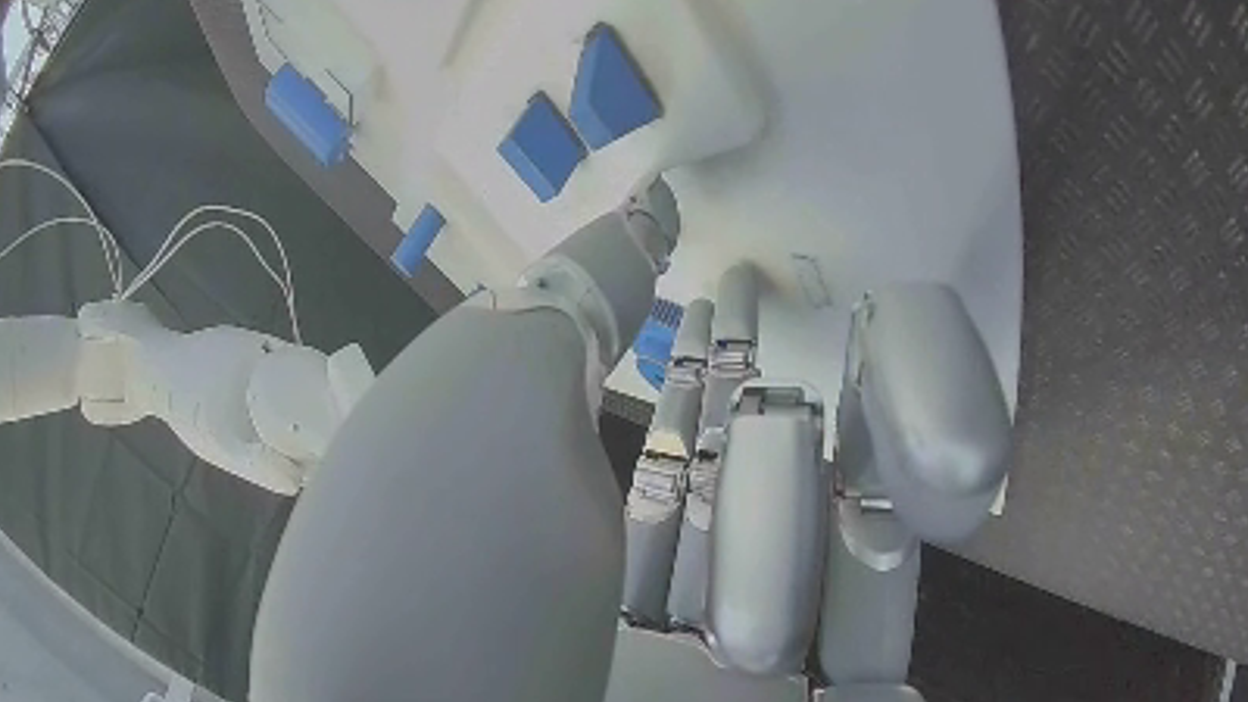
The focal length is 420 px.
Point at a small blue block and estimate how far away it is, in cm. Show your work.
Location: (609, 95)
Edges: (581, 54), (628, 131)
Size in the image = √((628 − 581)² + (131 − 54)²) = 90 px
Real size ≈ 1.9 cm
Distance from the camera = focal length × real size / size in the image = 420 × 1.9 / 90 = 8.9 cm
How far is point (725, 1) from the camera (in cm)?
7.2
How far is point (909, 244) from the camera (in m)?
0.086
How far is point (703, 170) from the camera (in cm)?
11.5
